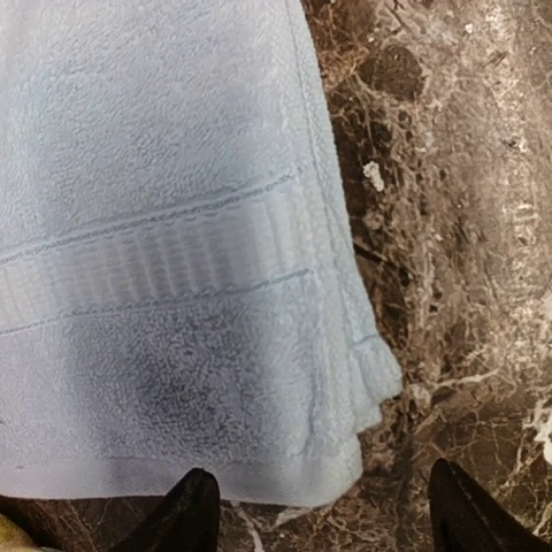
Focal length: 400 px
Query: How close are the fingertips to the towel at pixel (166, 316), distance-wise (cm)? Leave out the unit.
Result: 6.0
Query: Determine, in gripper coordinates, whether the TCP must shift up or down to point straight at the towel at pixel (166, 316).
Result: up
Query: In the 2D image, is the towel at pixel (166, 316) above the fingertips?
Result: yes
